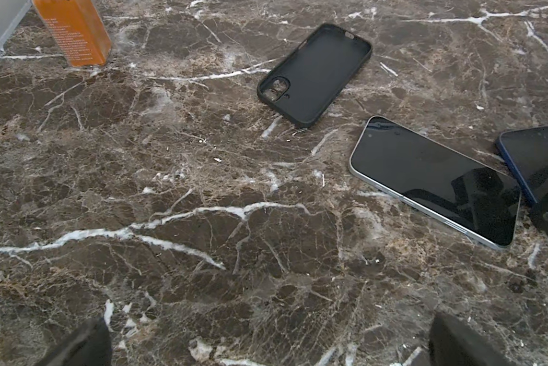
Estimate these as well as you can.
Question: How far should the end effector advance along its axis to be level with the dark phone located at 437,180? Spell it out.
Answer: one hundred eighty-nine millimetres

Question: How far should the end effector advance along its axis to be level with the black case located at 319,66? Spell it out.
Answer: three hundred seventeen millimetres

Question: What side-to-side motion aligns the claw with the dark phone located at 437,180? Spell it out.
Answer: right one hundred fifty-seven millimetres

Question: State the up/down offset of the black case from the gripper's pointing line in the end effector's frame. Spell it out.
Answer: up four millimetres

Question: The black case sideways from the fingers: how far? Spell it out.
Answer: right sixty-three millimetres

